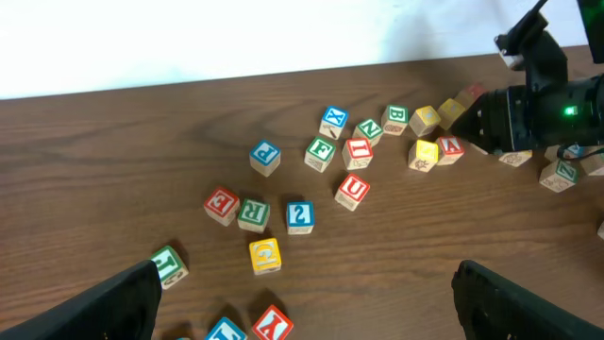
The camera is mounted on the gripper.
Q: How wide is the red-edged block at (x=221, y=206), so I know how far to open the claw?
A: It's about 1.4 inches across.
